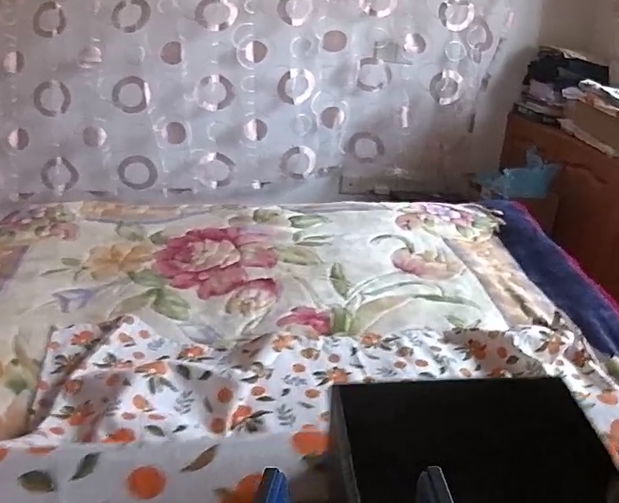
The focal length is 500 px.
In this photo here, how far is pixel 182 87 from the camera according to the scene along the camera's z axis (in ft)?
5.918

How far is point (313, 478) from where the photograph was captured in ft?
0.774

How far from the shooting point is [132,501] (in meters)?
0.217

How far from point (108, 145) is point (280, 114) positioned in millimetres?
688

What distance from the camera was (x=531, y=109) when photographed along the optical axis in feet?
6.534

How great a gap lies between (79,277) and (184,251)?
0.794ft

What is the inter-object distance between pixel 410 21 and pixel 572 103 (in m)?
0.719

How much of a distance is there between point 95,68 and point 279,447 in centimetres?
184.8

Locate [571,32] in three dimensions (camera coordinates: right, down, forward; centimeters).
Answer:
(116.4, -110.1, 192.9)

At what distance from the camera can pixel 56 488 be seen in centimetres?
21.9

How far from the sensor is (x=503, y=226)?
1285 mm

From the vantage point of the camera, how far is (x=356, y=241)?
1.147 meters

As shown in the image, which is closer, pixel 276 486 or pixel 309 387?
pixel 276 486

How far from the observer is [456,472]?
9.21 inches

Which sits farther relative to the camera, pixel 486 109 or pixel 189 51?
pixel 486 109

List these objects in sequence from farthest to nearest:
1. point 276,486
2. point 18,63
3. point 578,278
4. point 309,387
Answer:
point 18,63 > point 578,278 > point 309,387 > point 276,486

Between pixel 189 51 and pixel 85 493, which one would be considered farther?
pixel 189 51

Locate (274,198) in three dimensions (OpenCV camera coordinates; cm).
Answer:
(-14.9, -22.6, 208.4)

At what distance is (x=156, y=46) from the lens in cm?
171.6

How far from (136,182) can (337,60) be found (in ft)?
3.031

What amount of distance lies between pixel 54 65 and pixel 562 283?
6.122ft

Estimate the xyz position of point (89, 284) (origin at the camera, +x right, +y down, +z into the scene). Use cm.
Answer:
(-44.1, 4.8, 92.3)

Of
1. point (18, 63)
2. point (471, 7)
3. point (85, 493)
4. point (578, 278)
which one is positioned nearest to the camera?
point (85, 493)
